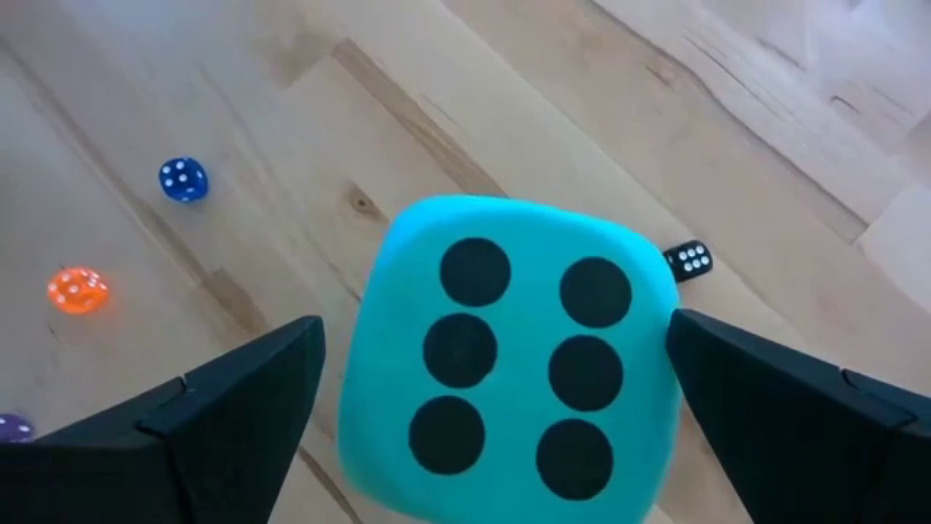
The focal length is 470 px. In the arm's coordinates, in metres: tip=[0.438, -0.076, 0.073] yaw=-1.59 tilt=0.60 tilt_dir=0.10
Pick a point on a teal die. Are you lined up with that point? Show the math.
Teal die: pixel (508, 363)
Going straight down, the gripper lands at: (509, 340)
Offset right in the picture ≈ -0.001 m
Offset up in the picture ≈ -0.005 m
Picture right, in the arm's axes = (cos(yaw), sin(yaw)) = (cos(-1.59), sin(-1.59)) = (-0.019, -1.000)
Picture up, in the arm's axes = (-sin(yaw), cos(yaw)) = (1.000, -0.019)
Move = offset right × picture right + offset up × picture up = -0.001 × (-0.019, -1.000) + (-0.005) × (1.000, -0.019) = (-0.005, 0.001) m
Goal = tip + move = (0.438, -0.076) + (-0.005, 0.001) = (0.433, -0.075) m
Length of the move = √((-0.005)² + 0.001²) = 0.005 m
Lined up (within 0.02 m)? 0.005 < 0.02, so yes
